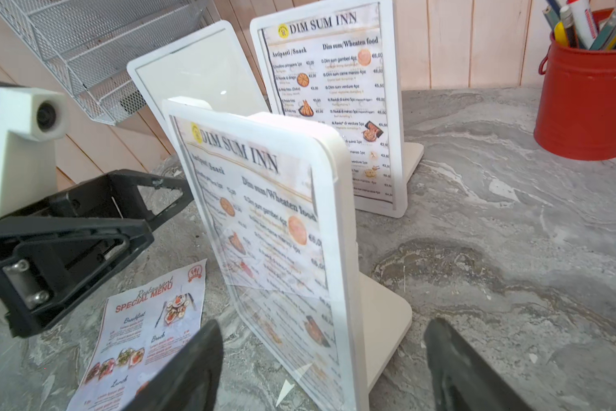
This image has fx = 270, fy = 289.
<question>what's the in-plane offset to the colourful Special Menu at 144,339 from the tool tip's line
[cm]</question>
<answer>21.7 cm left, 21.1 cm down.</answer>
<question>How far does the TCP still need to travel forward to reach the level of the colourful Special Menu at 144,339? [cm]</question>
<answer>14.3 cm.</answer>
